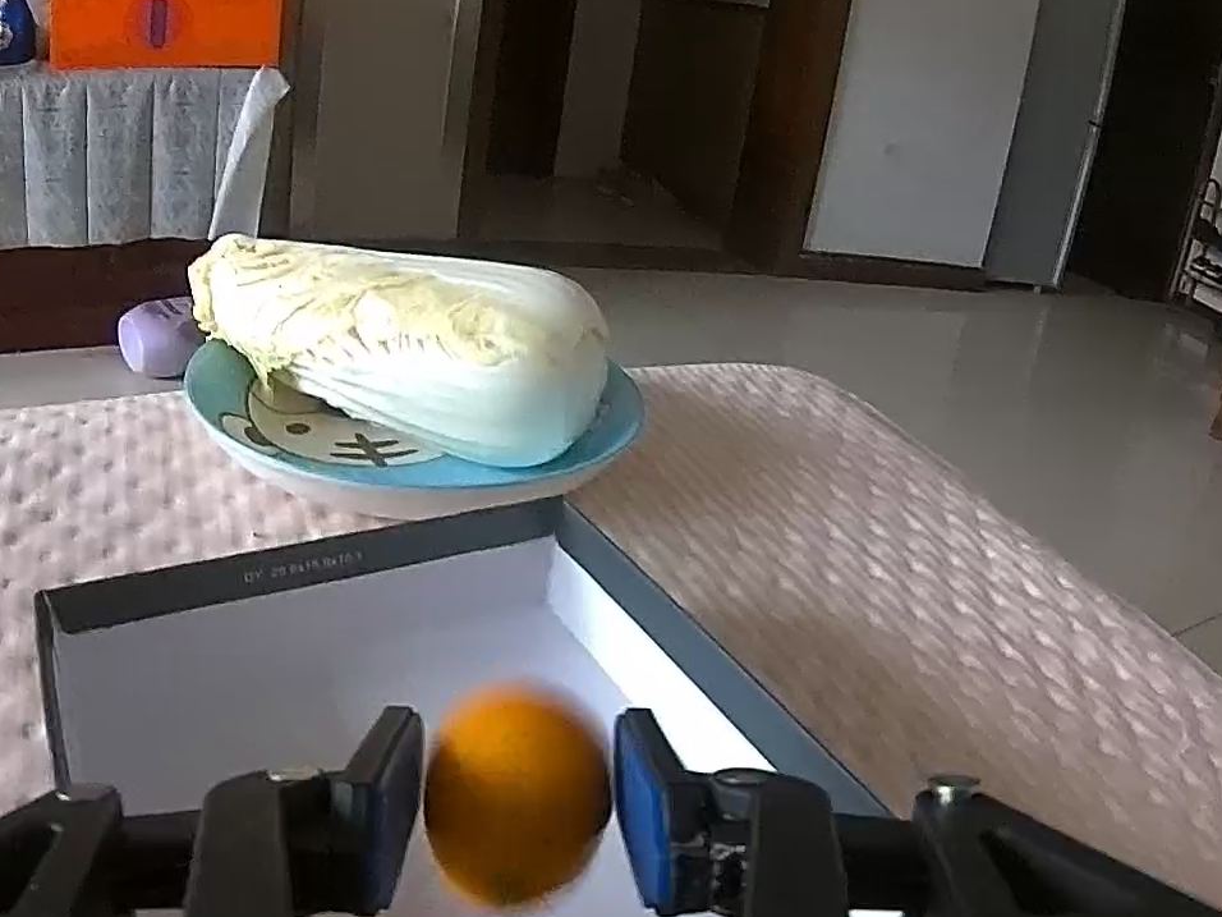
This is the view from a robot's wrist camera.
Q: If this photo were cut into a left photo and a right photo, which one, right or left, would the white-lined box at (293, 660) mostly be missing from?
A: right
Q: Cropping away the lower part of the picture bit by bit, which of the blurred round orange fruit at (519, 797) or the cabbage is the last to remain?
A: the cabbage
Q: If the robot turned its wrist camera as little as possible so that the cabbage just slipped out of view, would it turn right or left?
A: right
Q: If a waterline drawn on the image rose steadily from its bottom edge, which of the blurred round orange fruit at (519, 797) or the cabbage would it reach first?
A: the blurred round orange fruit
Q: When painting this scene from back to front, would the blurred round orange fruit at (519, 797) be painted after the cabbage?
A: yes
